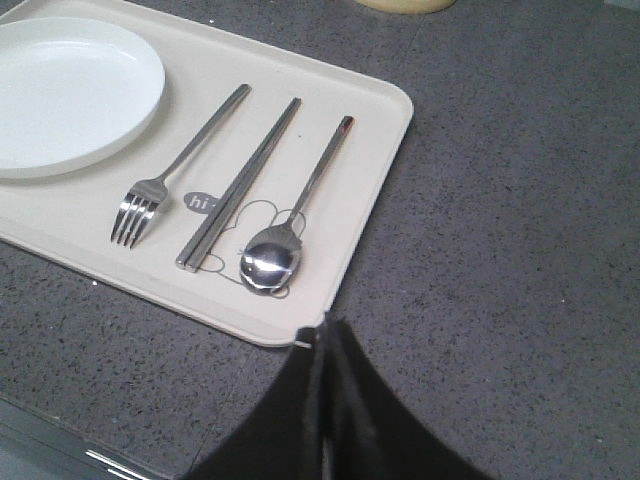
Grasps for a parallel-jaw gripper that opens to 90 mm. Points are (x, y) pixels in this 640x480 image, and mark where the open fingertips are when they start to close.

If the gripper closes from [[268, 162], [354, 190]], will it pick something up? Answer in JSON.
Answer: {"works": false, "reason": "slips"}

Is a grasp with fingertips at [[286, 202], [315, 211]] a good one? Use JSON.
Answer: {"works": true}

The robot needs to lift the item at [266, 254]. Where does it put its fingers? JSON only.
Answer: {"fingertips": [[244, 236], [311, 266]]}

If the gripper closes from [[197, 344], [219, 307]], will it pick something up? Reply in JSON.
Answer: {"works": true}

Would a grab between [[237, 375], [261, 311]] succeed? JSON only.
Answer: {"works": true}

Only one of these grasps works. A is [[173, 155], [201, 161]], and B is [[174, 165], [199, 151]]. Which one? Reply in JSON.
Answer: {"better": "A", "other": "too_narrow"}

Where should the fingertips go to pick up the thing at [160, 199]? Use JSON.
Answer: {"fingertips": [[168, 155], [200, 168]]}

